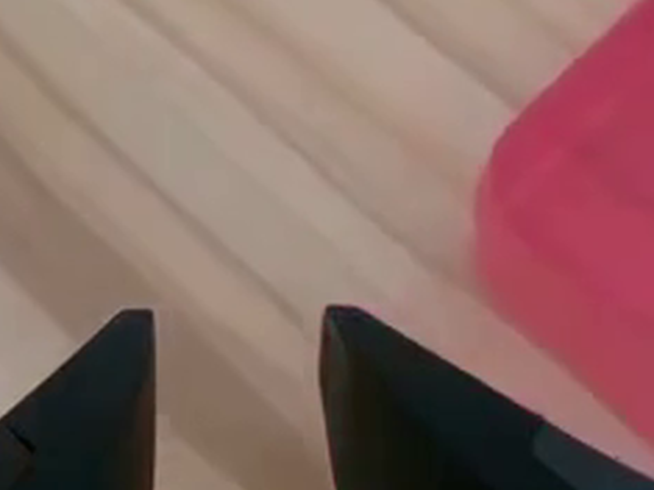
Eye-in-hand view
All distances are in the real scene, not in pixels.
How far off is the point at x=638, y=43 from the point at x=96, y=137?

About 169 mm, straight-line.

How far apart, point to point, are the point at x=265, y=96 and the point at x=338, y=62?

The distance is about 25 mm.

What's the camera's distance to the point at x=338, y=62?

288 mm, roughly.

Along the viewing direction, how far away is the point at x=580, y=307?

Looks like 271 mm.

